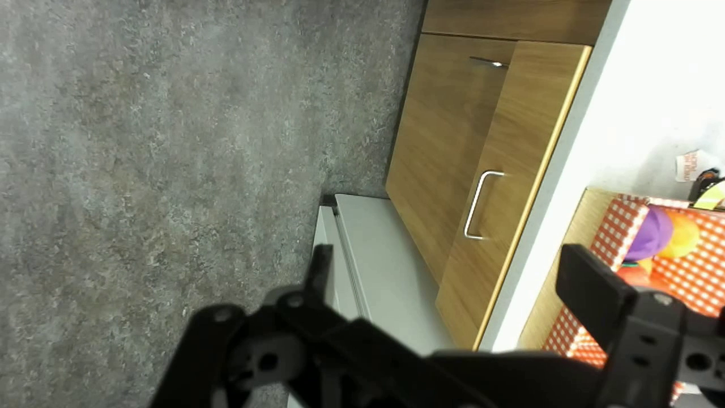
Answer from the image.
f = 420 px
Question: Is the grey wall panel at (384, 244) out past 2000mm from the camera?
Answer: No

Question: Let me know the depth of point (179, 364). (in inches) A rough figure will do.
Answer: 4

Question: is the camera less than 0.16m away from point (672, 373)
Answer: Yes

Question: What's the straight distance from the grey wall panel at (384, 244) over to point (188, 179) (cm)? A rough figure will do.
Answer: 66

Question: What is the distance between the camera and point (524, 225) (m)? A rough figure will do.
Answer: 0.53

